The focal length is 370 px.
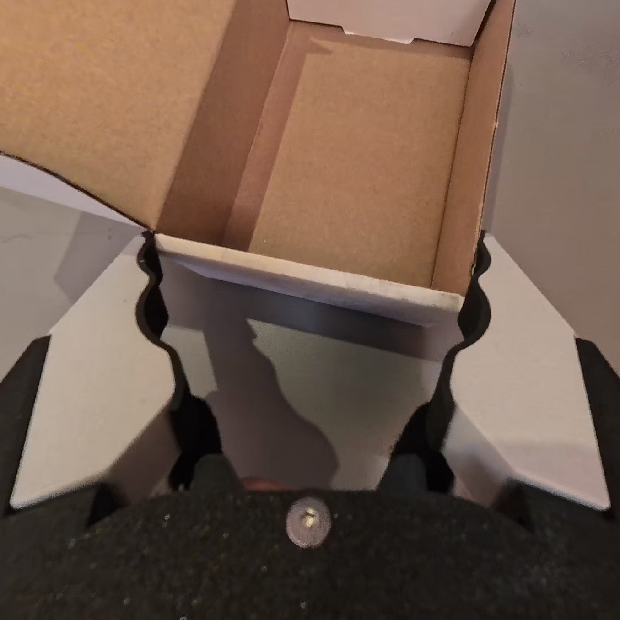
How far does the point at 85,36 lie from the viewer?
4.74 inches

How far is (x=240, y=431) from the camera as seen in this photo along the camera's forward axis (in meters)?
0.17

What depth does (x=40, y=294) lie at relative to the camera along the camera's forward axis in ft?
0.60

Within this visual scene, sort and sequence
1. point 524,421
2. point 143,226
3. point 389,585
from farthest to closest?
point 143,226
point 524,421
point 389,585

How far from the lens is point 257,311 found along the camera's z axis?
17.2 cm

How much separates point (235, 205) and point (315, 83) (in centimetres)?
7.8

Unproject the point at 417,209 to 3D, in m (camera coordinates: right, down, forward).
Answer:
(0.052, -0.049, 0.170)

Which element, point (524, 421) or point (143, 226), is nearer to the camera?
point (524, 421)

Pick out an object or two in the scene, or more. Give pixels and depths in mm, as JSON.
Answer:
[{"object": "open mailer box", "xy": [303, 283], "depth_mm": 123}]

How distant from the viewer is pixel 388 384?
164mm

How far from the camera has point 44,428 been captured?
0.07 m

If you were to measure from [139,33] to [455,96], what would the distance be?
14.6 centimetres

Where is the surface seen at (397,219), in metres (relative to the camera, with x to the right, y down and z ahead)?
(0.042, -0.044, 0.171)

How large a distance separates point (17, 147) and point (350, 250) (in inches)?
5.10

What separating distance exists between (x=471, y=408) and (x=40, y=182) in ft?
0.43

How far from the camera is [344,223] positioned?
0.566ft

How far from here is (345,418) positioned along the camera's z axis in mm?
164

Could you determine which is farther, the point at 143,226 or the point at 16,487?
the point at 143,226
